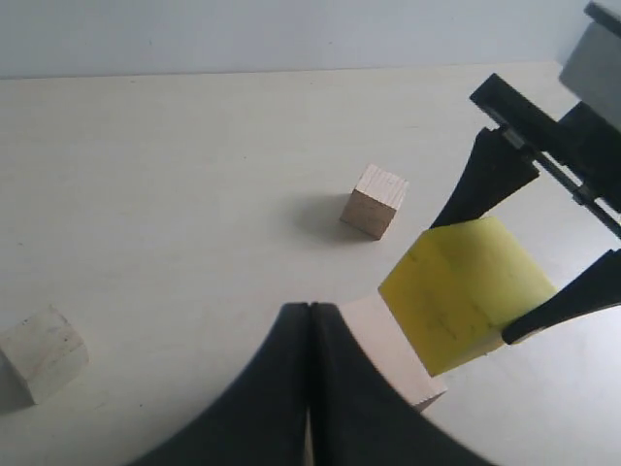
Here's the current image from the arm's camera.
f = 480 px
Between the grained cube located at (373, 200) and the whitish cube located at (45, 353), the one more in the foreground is the whitish cube.
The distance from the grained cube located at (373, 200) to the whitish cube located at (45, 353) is 30.4 centimeters.
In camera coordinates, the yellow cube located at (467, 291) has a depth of 24.0 centimeters.
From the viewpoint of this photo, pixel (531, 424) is 41.1 centimeters away.
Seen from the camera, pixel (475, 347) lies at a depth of 24.3 centimeters.
